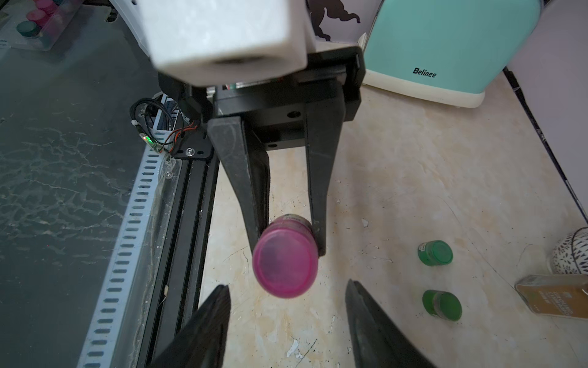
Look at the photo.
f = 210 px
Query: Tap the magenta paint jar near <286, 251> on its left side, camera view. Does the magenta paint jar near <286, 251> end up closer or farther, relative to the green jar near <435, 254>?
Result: closer
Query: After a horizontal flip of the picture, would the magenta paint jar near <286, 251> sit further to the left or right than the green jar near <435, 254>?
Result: right
